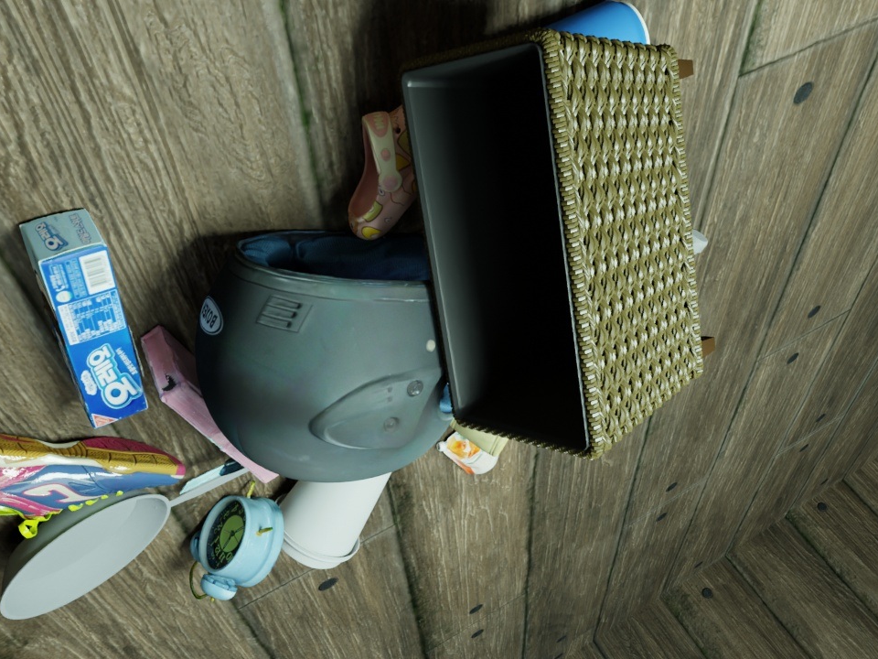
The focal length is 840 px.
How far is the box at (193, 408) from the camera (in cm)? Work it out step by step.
Endpoints: (153, 327), (264, 483)
Real size ≈ 20.9 cm
Size in pixels = √((264 - 153)² + (483 - 327)²) = 191 px
Distance from the camera = focal length × real size / size in pixels = 840 × 20.9 / 191 = 91.9 cm
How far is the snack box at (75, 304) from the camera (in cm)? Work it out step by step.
Endpoints: (54, 213), (129, 417)
Real size ≈ 20.0 cm
Size in pixels = √((129 - 54)² + (417 - 213)²) = 217 px
Distance from the camera = focal length × real size / size in pixels = 840 × 20.0 / 217 = 77.4 cm
